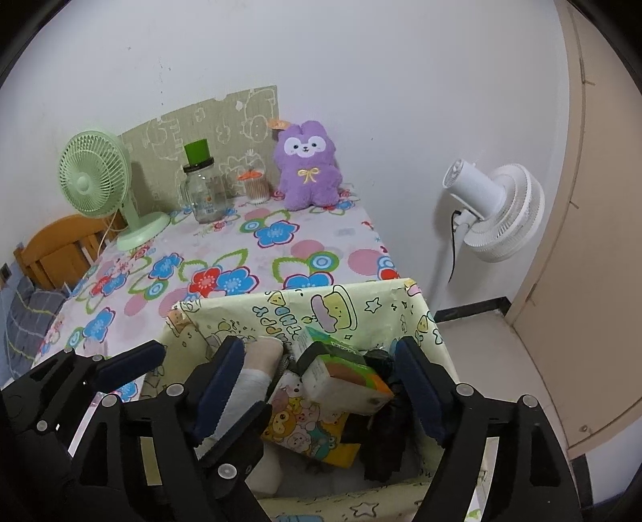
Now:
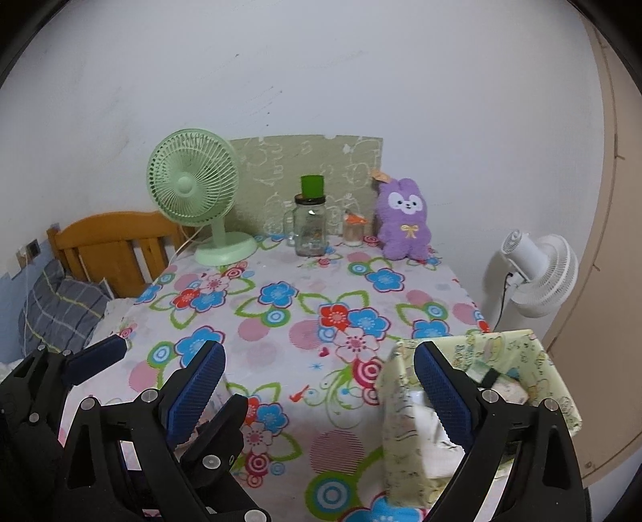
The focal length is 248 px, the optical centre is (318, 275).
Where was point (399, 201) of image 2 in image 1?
[296, 145]
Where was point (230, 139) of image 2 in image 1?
[133, 126]
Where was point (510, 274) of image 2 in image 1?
[458, 212]
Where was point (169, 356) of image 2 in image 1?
[78, 340]
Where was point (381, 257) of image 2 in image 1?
[282, 210]
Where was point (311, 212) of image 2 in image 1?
[203, 177]
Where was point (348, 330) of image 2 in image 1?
[211, 294]
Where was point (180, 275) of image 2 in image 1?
[102, 264]
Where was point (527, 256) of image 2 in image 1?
[475, 189]
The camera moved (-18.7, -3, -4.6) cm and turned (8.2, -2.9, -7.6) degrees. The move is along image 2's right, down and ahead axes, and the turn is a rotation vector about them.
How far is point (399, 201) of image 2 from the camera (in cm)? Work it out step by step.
Same point in image 1: (296, 145)
Lens distortion: too large to triangulate
Depth by eye ~ 56.1 cm
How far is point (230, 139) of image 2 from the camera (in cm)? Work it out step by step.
Same point in image 1: (133, 126)
Lens distortion: too large to triangulate
Depth by eye ~ 56.5 cm
